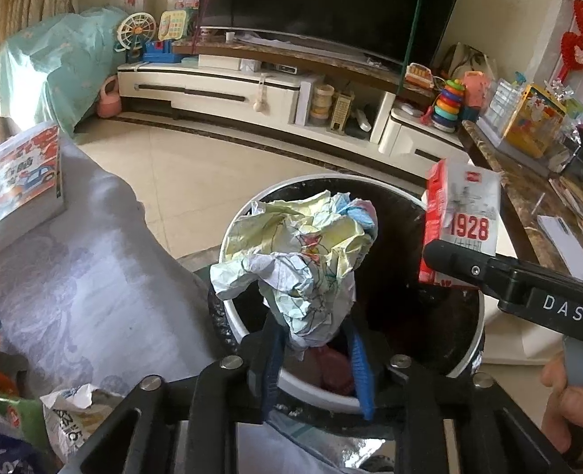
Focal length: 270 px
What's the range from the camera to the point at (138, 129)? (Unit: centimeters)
It's 122.4 cm away.
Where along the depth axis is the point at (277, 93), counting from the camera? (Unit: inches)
The depth is 42.7 in.
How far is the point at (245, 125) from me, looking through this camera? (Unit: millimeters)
1235 mm from the camera.
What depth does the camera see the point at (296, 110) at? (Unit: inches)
44.7 in, roughly.
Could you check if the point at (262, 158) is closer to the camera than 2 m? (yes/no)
yes
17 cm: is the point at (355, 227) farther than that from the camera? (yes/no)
no
